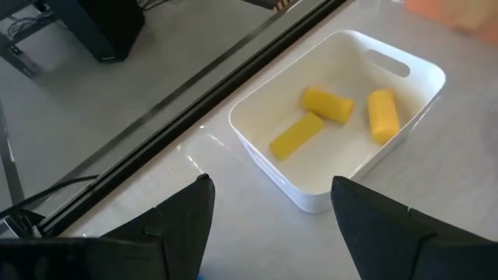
Operator: Which way does the smooth white plastic bin at x=336, y=67 have to go in the picture to reach the yellow block at x=308, y=125? Up or down?
Robot: down
Operator: width of the yellow block at x=308, y=125 less than 40 mm?
Robot: Yes
